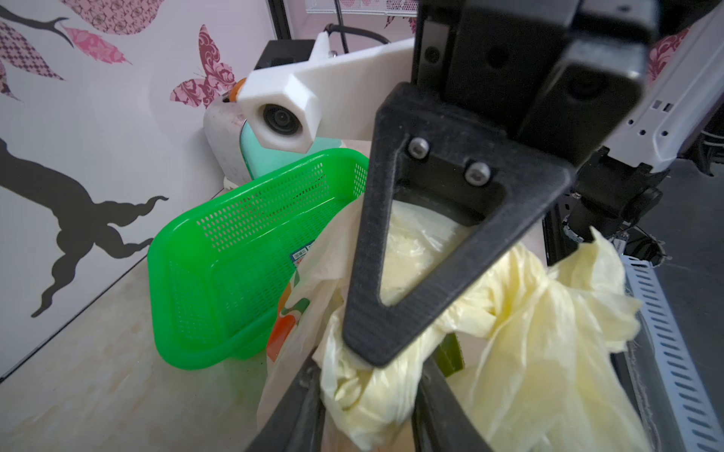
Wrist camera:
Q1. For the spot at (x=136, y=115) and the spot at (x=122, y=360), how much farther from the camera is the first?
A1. about 12.0 cm

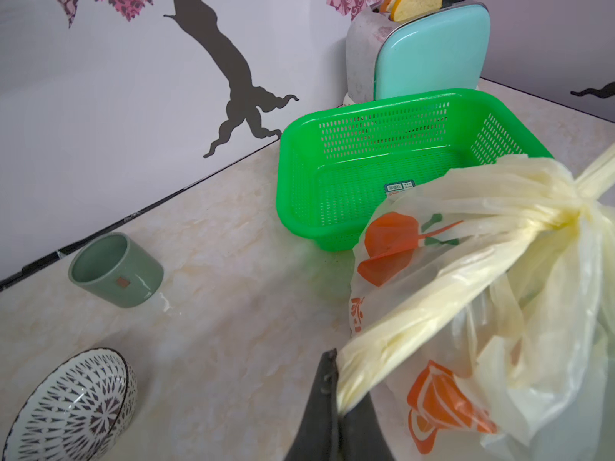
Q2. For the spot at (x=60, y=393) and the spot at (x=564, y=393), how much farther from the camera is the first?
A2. about 25.6 cm

